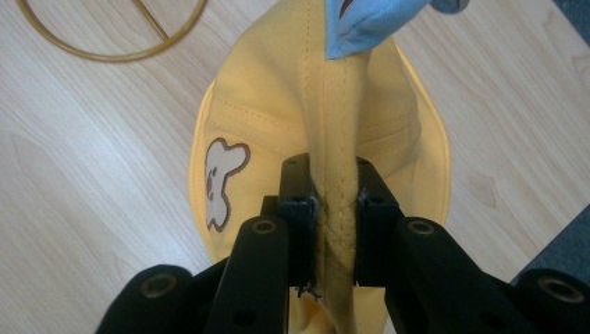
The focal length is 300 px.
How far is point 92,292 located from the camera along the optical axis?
0.795 feet

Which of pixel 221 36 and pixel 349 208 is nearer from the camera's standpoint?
pixel 349 208

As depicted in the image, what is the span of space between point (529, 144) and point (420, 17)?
162mm

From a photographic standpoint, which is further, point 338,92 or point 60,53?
point 60,53

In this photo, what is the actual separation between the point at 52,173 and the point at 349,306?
0.269 meters

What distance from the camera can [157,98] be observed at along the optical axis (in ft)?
0.845

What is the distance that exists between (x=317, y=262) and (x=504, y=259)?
0.283m

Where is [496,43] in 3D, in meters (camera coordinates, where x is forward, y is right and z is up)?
(0.295, 0.198, 0.121)

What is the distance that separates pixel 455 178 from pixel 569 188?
121 millimetres

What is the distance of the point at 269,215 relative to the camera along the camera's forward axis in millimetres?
84

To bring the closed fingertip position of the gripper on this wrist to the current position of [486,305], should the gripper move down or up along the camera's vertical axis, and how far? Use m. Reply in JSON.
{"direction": "down", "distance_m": 0.016}

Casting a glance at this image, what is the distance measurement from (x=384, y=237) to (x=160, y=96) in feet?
0.786

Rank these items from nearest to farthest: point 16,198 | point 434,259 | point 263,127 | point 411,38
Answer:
point 434,259 < point 263,127 < point 16,198 < point 411,38

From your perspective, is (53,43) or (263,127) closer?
(263,127)

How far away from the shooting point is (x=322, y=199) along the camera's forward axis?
0.084 meters

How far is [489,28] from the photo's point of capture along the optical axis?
0.295 metres

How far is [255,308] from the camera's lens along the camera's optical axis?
0.050 m

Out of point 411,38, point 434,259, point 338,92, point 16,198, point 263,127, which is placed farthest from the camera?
point 411,38

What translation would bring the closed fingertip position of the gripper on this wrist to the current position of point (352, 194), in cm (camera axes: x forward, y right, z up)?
(-3.0, 0.7, -0.1)

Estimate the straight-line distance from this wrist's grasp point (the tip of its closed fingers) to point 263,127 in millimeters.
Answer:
37

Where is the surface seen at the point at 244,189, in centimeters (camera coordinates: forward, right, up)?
(13.5, -2.2, -1.0)

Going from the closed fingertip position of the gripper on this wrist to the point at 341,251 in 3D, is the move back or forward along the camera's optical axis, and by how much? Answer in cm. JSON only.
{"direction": "back", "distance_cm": 3.0}

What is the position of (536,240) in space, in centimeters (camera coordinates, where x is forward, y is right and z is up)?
(28.8, 23.2, -7.1)

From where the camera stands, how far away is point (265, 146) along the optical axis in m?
0.133

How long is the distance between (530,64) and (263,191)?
320 mm

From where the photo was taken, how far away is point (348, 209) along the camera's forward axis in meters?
0.082

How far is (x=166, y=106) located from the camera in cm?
25.8
